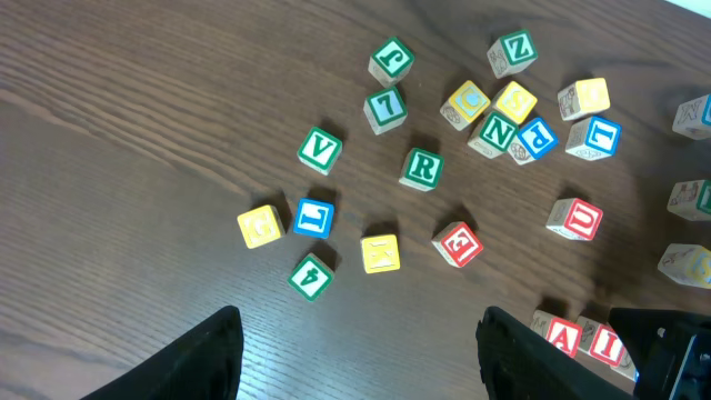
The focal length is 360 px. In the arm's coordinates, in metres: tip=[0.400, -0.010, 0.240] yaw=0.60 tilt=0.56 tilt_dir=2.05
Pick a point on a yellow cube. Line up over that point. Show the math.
Yellow cube: pixel (381, 256)
Going straight down, the gripper lands at: (336, 261)
Offset right in the picture ~ 0.038 m
Offset up in the picture ~ 0.007 m
Picture right, in the arm's axes = (cos(yaw), sin(yaw)) = (cos(0.60), sin(0.60)) = (0.825, 0.565)
Picture up, in the arm's axes = (-sin(yaw), cos(yaw)) = (-0.565, 0.825)
Move = offset right * picture right + offset up * picture up = 0.038 * (0.825, 0.565) + 0.007 * (-0.565, 0.825) = (0.027, 0.027) m
Target = tip + move = (0.400, -0.010) + (0.027, 0.027) = (0.427, 0.017) m
Distance to move = sqrt(0.027**2 + 0.027**2) = 0.038 m
Lined up already (within 0.02 m)? 0.038 >= 0.02, so no
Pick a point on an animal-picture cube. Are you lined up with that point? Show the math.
Animal-picture cube: pixel (593, 139)
Going straight down, the gripper lands at: (336, 261)
Offset right in the picture ~ 0.235 m
Offset up in the picture ~ 0.115 m
Picture right, in the arm's axes = (cos(yaw), sin(yaw)) = (cos(0.60), sin(0.60)) = (0.825, 0.565)
Picture up, in the arm's axes = (-sin(yaw), cos(yaw)) = (-0.565, 0.825)
Move = offset right * picture right + offset up * picture up = 0.235 * (0.825, 0.565) + 0.115 * (-0.565, 0.825) = (0.129, 0.228) m
Target = tip + move = (0.400, -0.010) + (0.129, 0.228) = (0.529, 0.218) m
Distance to move = sqrt(0.129**2 + 0.228**2) = 0.262 m
Lined up (within 0.02 m)? 0.262 >= 0.02, so no
